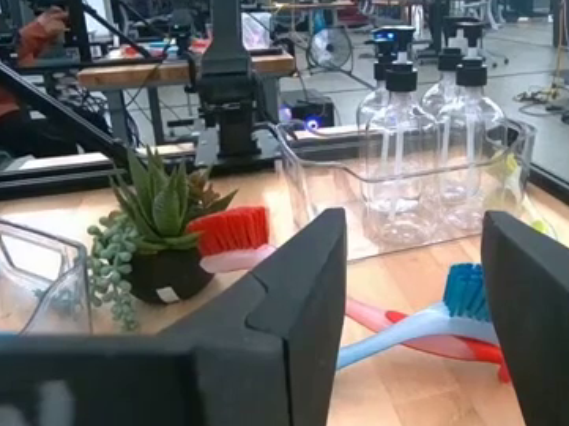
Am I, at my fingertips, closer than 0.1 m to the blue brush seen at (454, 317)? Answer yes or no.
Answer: No.
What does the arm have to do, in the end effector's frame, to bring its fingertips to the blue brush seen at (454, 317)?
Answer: It's 4.9 cm right, 16.4 cm down and 18.1 cm forward.
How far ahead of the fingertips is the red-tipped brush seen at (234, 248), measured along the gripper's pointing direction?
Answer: 24.7 cm.
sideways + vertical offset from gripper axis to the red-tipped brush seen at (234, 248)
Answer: It's 11.0 cm left and 15.1 cm down.
